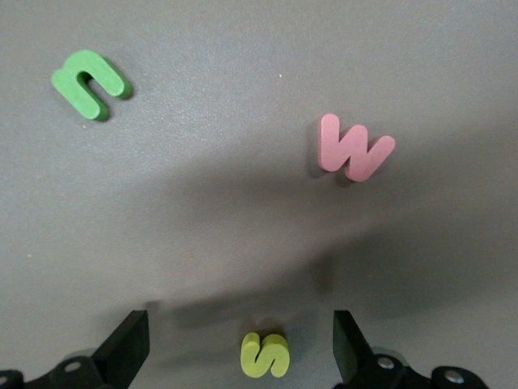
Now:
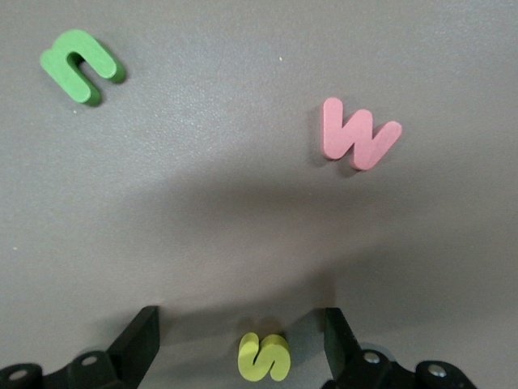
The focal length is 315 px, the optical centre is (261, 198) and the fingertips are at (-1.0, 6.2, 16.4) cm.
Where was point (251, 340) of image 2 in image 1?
[253, 340]
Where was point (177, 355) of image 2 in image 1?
[175, 348]
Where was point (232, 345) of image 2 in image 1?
[234, 343]
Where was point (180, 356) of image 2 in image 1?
[178, 350]
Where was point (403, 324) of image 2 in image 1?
[401, 311]
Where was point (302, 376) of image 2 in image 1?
[300, 372]
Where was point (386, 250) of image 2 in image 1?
[382, 246]
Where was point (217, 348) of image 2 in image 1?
[216, 342]
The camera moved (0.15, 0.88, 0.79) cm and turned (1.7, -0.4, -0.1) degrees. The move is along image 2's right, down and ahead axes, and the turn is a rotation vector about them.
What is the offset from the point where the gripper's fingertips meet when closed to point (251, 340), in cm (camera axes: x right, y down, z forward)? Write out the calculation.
In image 1: (253, 340)
Lens distortion: small, but the parallax is too slight for a reliable depth
Depth by eye ≈ 14.4 cm
Right of the camera = (x − centre x) × depth / focal length = (251 − 261) × 14.4 / 315 = -0.5 cm
Down from the camera = (y − centre y) × depth / focal length = (340 − 198) × 14.4 / 315 = 6.5 cm
Offset = (right, down, depth) − fingertips = (-0.5, 6.5, 14.4) − (-1.0, 6.2, 16.4) = (0.5, 0.3, -2.0) cm
Between the fingers? yes
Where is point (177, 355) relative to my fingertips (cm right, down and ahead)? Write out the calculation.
In image 1: (175, 348)
Lens distortion: small
With the camera's turn undone = (175, 348) rotated by (-1.7, 0.4, 0.1) degrees = (176, 359)
Shift in y = 359 − 355 = 4 px, too small to triangulate
Depth by eye ≈ 14.8 cm
Right of the camera = (x − centre x) × depth / focal length = (177 − 261) × 14.8 / 315 = -3.9 cm
Down from the camera = (y − centre y) × depth / focal length = (355 − 198) × 14.8 / 315 = 7.4 cm
Offset = (right, down, depth) − fingertips = (-3.9, 7.4, 14.8) − (-1.0, 6.2, 16.4) = (-2.9, 1.2, -1.6) cm
Between the fingers? maybe
